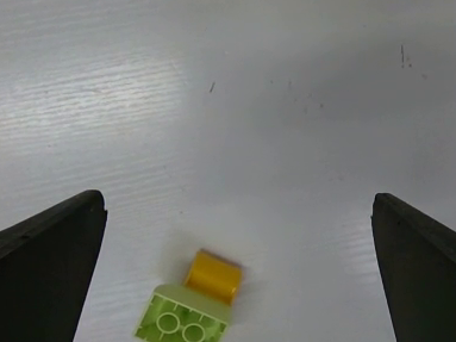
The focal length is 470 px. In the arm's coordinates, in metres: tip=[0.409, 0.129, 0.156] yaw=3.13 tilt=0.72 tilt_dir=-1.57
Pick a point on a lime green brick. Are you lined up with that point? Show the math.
Lime green brick: pixel (185, 322)
Going straight down, the gripper lands at: (247, 139)
Gap right in the image ≈ -0.035 m
Gap up in the image ≈ -0.101 m
Image right, in the arm's axes = (cos(yaw), sin(yaw)) = (cos(3.13), sin(3.13)) = (-1.000, 0.012)
Image up, in the arm's axes = (-sin(yaw), cos(yaw)) = (-0.012, -1.000)
Move = gap right · image right + gap up · image up = -0.035 · (-1.000, 0.012) + (-0.101) · (-0.012, -1.000) = (0.036, 0.101) m
New position = tip + move = (0.409, 0.129) + (0.036, 0.101) = (0.445, 0.230) m
Length of the move = √(0.036² + 0.101²) = 0.107 m
Lined up (within 0.02 m)? 0.107 ≥ 0.02, so no
